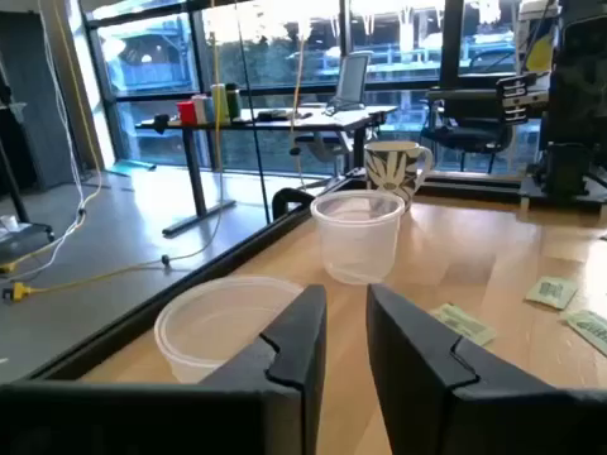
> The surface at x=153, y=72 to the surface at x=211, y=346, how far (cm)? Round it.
About 459cm apart.
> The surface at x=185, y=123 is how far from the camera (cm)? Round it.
Depth: 253cm.
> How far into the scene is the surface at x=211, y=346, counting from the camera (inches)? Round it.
Around 12in.
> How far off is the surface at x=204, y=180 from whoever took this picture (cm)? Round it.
I'd say 385cm.
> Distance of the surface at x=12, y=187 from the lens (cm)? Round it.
Roughly 301cm from the viewpoint.
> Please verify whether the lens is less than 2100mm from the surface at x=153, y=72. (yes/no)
No
